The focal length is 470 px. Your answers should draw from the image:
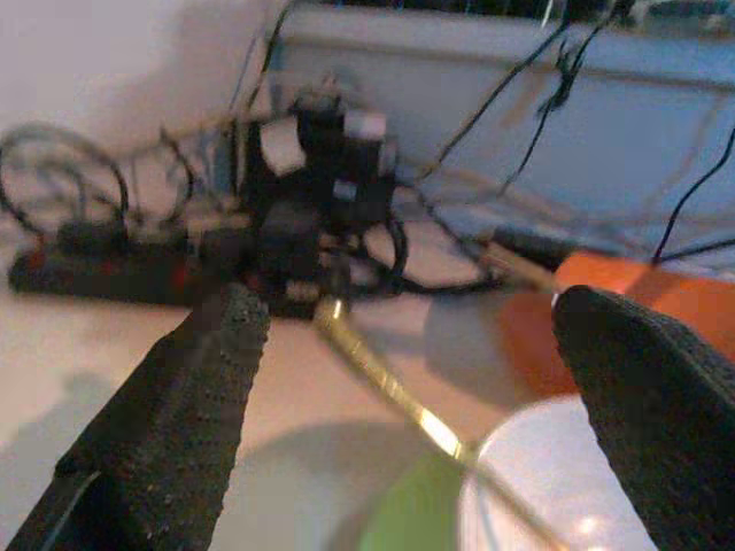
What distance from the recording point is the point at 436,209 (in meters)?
0.548

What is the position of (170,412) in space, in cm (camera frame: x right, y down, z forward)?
(-2.7, 1.8, 6.3)

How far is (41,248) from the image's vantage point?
35.4cm

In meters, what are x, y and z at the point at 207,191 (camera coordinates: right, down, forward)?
(-0.195, -0.103, 0.560)

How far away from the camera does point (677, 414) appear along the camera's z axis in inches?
2.60

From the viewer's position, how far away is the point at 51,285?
1.113ft

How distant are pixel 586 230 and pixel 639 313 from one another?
43.8 centimetres

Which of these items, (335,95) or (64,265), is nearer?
(64,265)

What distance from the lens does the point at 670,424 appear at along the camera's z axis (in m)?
0.067

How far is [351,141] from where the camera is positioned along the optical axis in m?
0.503

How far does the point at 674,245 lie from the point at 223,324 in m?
0.478

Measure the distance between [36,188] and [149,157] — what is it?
4.51 inches

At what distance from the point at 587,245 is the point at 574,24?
0.215 metres

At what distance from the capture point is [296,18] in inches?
22.85

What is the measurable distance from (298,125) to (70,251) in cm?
26.3

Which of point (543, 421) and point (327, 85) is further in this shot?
point (327, 85)

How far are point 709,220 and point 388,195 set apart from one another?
1.003 feet

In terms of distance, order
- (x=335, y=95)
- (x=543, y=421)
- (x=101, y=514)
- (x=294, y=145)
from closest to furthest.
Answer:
(x=101, y=514) < (x=543, y=421) < (x=294, y=145) < (x=335, y=95)

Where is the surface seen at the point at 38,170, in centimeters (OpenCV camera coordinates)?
(-28.9, -9.3, 40.4)

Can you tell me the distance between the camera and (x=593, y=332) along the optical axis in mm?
88

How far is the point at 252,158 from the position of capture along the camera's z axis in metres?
0.511

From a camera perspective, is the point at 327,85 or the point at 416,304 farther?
the point at 327,85

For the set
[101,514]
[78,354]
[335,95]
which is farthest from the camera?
[335,95]
